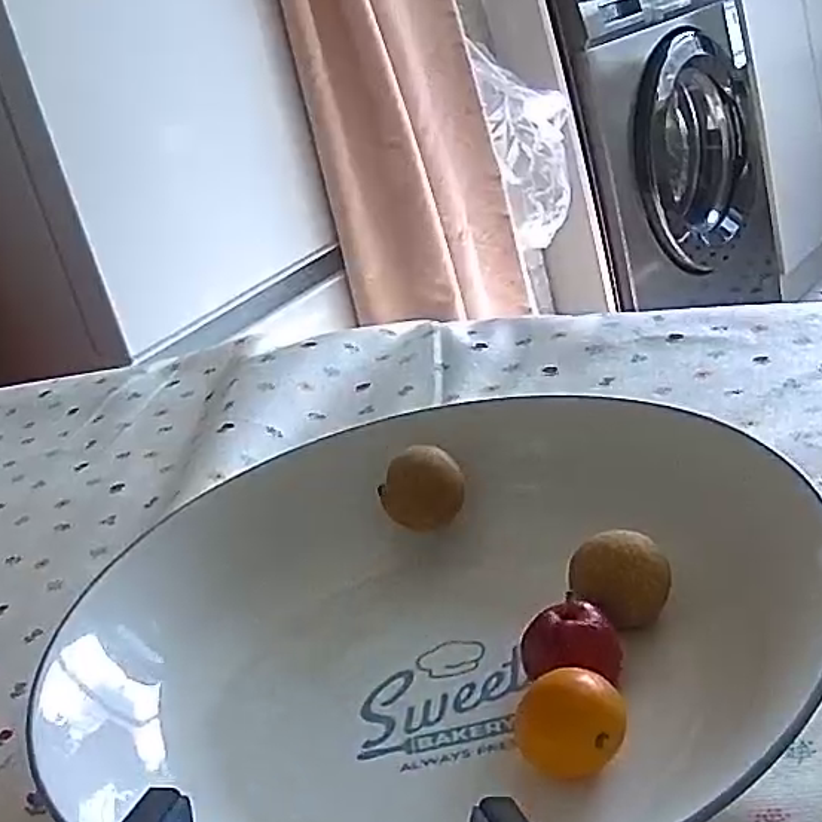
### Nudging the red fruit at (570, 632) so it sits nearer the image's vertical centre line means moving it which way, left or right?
left

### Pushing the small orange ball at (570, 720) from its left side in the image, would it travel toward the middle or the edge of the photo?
the edge

